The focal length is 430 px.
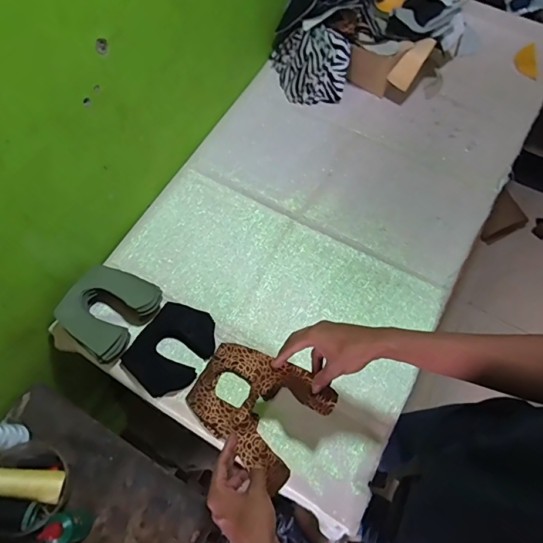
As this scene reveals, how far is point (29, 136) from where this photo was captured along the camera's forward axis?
1.814 ft

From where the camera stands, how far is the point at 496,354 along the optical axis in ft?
1.534

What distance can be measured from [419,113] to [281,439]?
2.458 feet

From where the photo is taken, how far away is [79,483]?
674 mm

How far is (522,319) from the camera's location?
1531mm

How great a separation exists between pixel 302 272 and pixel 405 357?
13.16 inches

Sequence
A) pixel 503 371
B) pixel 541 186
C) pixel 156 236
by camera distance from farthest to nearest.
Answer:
pixel 541 186
pixel 156 236
pixel 503 371

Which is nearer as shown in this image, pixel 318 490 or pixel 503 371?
pixel 503 371

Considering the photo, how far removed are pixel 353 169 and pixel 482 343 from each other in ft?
1.729

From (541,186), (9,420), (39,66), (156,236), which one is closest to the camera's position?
(39,66)

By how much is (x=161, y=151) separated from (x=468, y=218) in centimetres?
62.1

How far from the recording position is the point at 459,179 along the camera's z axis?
0.886 meters

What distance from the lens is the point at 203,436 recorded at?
714mm

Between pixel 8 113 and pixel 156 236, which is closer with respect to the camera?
pixel 8 113

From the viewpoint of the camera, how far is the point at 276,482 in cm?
58.2

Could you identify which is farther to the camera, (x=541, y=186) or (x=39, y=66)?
(x=541, y=186)

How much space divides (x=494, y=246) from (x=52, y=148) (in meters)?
1.543

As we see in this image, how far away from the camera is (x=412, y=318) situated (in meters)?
0.772

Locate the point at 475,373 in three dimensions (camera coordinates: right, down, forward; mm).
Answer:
(232, 115, 485)

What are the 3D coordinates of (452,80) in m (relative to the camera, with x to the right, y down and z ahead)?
(0.413, -0.436, 0.972)

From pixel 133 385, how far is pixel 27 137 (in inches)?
16.70

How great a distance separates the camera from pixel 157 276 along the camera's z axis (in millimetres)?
816

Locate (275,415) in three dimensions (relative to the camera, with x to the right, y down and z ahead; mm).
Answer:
(6, 240, 709)
